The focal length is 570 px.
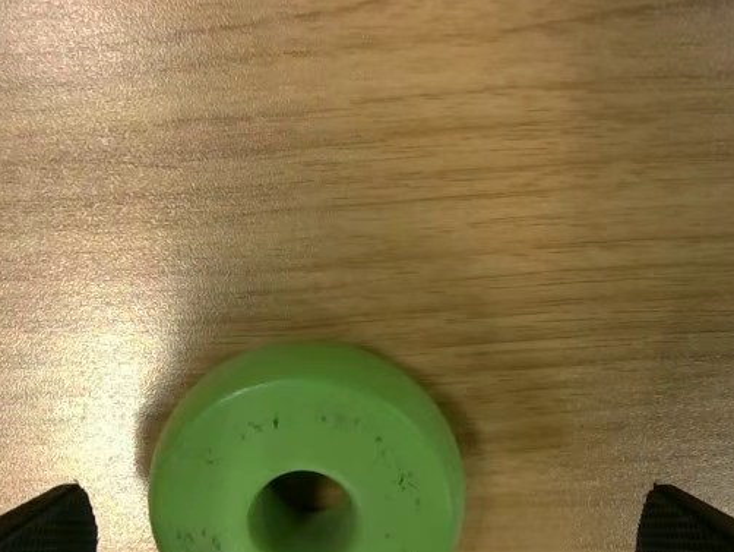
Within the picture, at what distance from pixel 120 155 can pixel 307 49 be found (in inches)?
1.47

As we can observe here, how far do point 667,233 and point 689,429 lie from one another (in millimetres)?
38

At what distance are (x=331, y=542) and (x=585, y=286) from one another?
0.063 m

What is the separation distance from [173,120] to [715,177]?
0.095 metres

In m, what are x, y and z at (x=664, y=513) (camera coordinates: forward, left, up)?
(0.084, -0.045, -0.036)

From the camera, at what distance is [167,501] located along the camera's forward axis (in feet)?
0.284

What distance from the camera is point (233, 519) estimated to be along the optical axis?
8.7 cm

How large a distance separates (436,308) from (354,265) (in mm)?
17

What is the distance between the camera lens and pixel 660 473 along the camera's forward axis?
0.108 meters

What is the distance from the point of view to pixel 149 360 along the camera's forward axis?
0.342 ft

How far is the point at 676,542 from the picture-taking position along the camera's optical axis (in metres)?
0.081

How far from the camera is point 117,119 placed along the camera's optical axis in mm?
99

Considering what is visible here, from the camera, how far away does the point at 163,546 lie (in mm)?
89

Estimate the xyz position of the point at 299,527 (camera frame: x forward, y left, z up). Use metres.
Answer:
(0.097, 0.012, -0.044)

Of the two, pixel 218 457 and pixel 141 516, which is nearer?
pixel 218 457

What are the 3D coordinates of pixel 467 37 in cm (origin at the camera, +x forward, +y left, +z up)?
(9.7, -1.7, 4.0)

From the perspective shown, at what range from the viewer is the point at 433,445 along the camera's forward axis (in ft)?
0.286

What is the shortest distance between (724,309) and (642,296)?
1.6 cm

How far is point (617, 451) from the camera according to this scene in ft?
0.351
